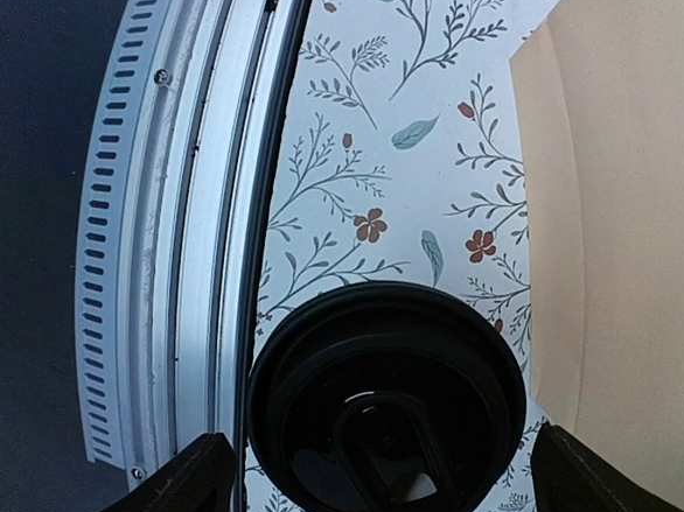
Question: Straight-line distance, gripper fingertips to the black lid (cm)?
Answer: about 1.3 centimeters

